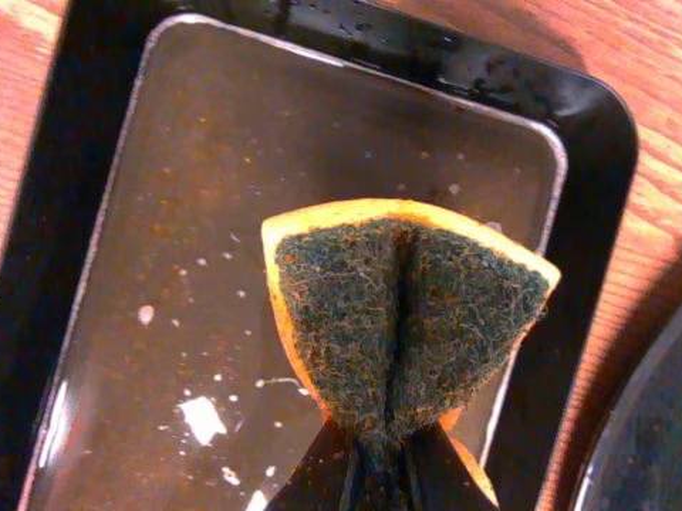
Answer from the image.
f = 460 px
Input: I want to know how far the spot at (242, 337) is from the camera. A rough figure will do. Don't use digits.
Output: Nineteen centimetres
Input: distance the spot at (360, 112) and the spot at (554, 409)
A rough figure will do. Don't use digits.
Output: Thirteen centimetres
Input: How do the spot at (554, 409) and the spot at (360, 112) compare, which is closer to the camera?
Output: The spot at (554, 409)
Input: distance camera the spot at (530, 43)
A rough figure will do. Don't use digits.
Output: Nineteen centimetres
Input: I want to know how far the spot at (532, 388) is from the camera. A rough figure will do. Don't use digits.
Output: Seventeen centimetres
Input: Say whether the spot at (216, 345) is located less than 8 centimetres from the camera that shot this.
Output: No
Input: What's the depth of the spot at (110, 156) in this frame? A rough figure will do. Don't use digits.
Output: Eighteen centimetres
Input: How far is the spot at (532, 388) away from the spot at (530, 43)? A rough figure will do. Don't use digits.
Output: Fourteen centimetres
